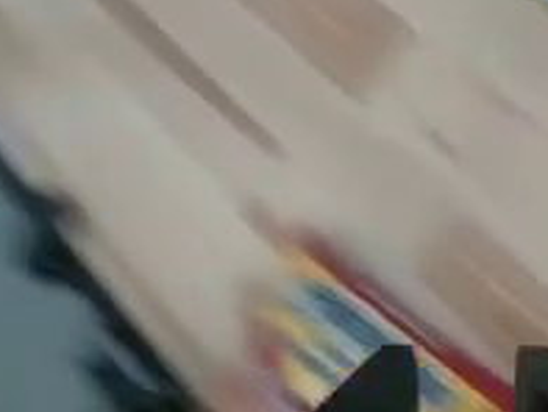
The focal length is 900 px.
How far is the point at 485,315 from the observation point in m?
0.394

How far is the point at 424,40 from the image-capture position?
16.66 inches

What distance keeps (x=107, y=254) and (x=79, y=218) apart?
34mm

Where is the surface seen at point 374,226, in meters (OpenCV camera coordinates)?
(0.049, 0.010, 0.435)

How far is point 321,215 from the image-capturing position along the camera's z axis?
456 millimetres

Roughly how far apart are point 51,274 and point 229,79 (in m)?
0.185

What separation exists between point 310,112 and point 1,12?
28.2 cm

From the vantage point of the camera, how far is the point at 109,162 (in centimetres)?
56.2

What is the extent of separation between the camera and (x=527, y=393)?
95mm

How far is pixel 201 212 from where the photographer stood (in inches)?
20.06

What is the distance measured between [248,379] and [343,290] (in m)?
0.097

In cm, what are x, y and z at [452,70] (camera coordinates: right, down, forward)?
(8.3, -6.2, 41.3)

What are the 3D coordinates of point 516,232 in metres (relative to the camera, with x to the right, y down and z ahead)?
(0.106, 0.012, 0.387)

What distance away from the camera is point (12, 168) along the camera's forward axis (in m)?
0.624

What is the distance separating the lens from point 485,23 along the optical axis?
40.4 cm

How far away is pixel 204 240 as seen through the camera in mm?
507
